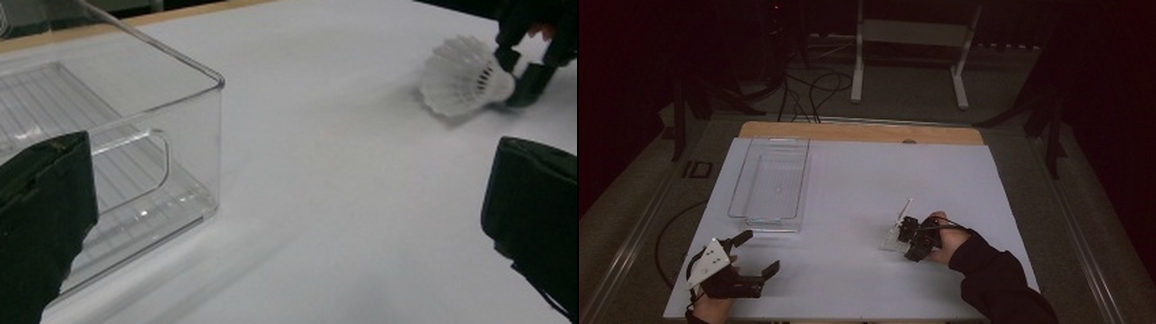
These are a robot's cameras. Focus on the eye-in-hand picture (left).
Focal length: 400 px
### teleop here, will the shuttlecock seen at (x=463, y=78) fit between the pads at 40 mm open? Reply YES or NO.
NO

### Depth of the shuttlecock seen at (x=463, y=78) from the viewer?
Approximately 33.0 cm

